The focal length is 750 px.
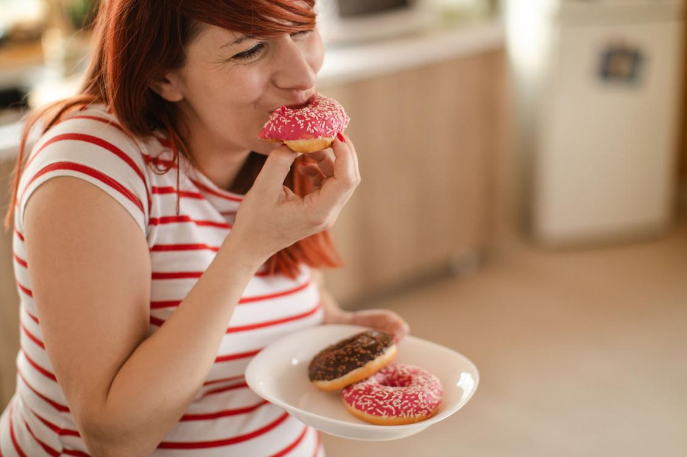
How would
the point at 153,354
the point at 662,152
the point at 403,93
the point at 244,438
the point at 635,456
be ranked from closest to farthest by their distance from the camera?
1. the point at 153,354
2. the point at 244,438
3. the point at 635,456
4. the point at 403,93
5. the point at 662,152

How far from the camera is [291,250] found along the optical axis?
3.78 ft

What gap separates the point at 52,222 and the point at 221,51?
0.29m

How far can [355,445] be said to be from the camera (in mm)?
2189

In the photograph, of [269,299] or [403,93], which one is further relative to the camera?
[403,93]

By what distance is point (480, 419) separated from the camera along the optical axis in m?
2.29

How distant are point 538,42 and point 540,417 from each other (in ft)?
5.67

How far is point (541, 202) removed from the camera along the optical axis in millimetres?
3416

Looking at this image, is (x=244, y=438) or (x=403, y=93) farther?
(x=403, y=93)

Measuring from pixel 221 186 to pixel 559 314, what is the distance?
207 cm

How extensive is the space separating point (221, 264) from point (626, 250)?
2888 millimetres

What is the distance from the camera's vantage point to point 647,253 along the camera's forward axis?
335cm

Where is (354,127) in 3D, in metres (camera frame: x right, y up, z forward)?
(0.04, 0.36, 2.67)

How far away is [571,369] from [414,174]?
3.10 feet

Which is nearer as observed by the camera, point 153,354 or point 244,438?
point 153,354

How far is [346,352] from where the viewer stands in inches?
42.7

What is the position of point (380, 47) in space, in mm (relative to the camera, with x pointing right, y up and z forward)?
(137, 681, 2820)

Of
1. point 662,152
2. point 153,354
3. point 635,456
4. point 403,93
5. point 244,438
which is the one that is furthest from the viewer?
point 662,152

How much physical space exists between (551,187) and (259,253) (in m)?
2.69

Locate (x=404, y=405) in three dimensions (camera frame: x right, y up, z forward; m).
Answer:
(0.08, -0.24, 1.00)

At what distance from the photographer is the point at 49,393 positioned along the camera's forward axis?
101cm

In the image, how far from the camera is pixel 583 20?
317 cm

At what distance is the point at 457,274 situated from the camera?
10.7ft
